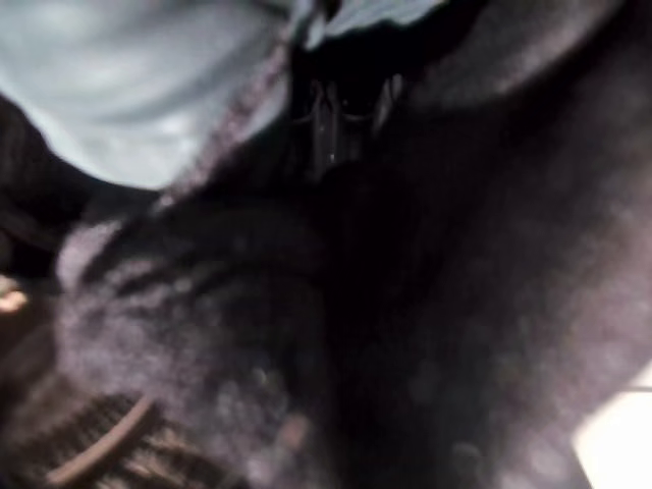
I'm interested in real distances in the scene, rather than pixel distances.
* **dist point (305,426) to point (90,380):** 0.045m
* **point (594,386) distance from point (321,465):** 0.058m
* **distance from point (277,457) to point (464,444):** 0.039m
